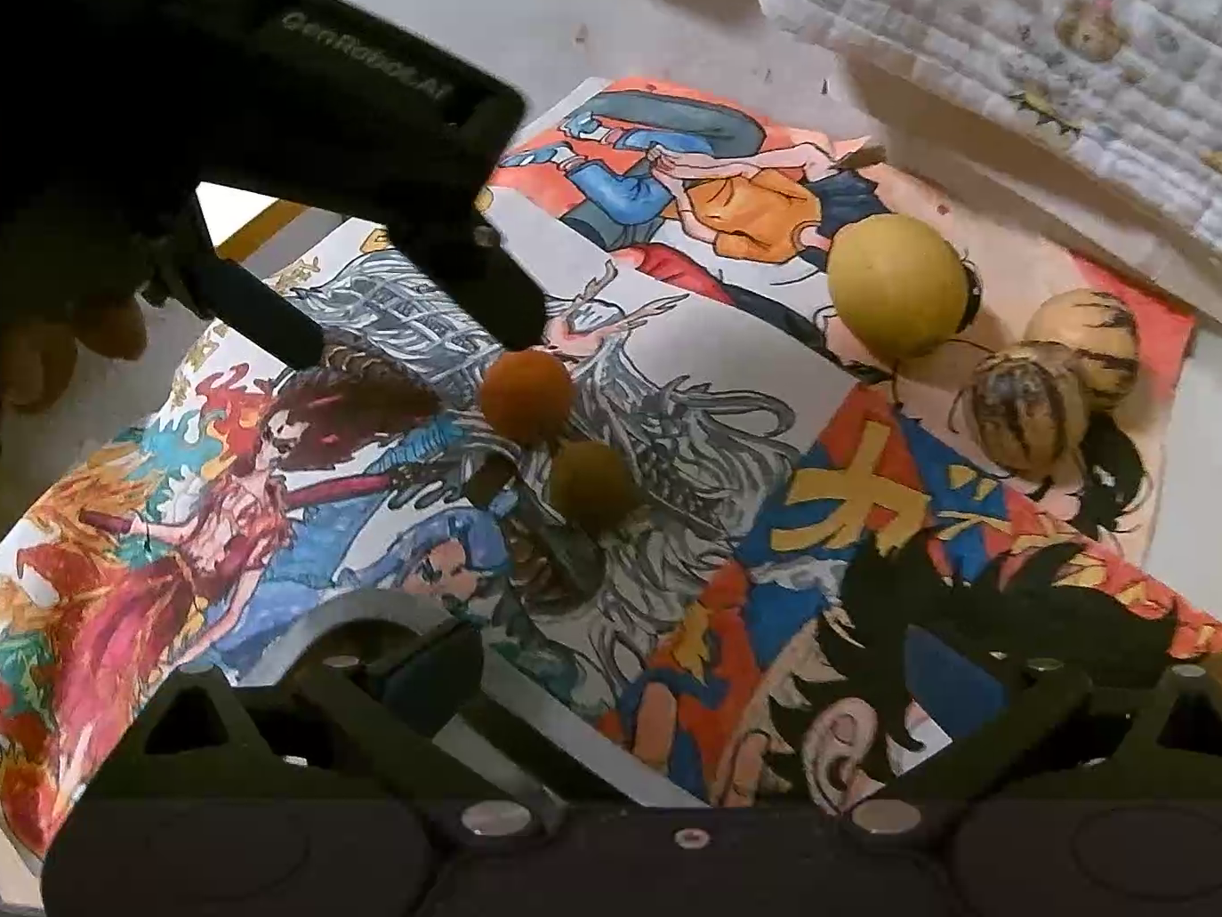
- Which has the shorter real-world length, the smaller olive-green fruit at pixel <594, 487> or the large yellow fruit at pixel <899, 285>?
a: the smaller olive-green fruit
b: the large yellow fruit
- a
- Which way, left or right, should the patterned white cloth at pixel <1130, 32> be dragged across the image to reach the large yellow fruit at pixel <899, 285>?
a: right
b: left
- b
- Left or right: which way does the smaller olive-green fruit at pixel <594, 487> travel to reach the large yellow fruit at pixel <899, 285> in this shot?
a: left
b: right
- b
